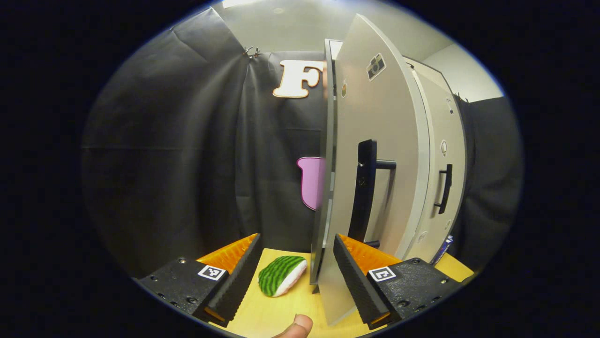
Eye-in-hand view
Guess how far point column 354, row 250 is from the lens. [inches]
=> approx. 4 inches
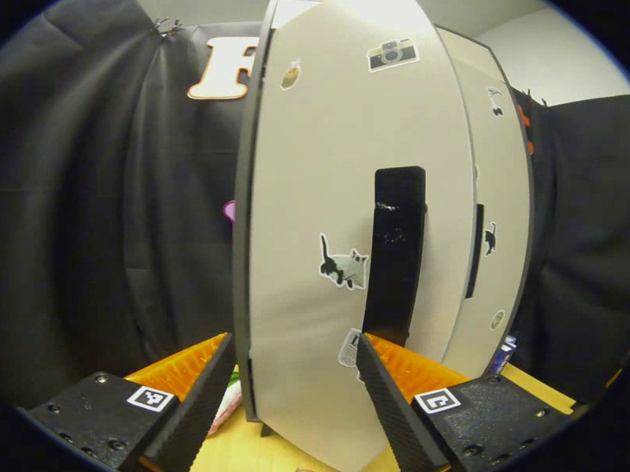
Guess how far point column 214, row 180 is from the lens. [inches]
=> approx. 24 inches
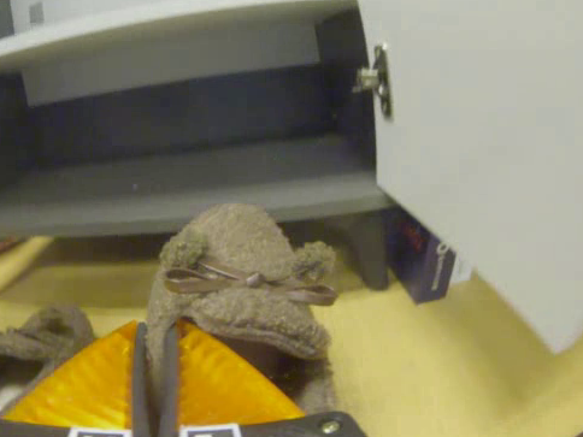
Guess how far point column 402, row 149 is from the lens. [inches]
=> approx. 12 inches
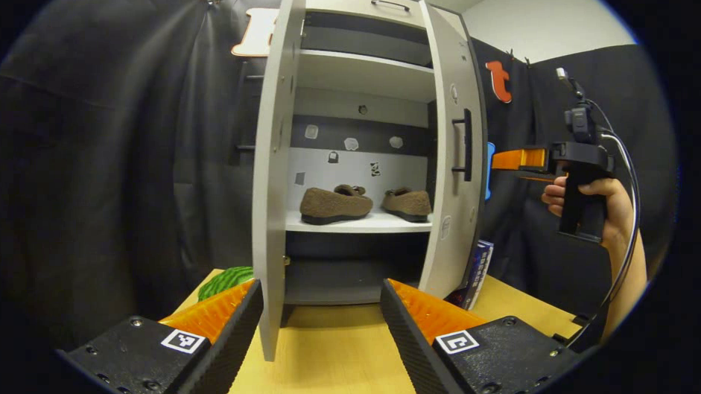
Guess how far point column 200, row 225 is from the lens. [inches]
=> approx. 28 inches
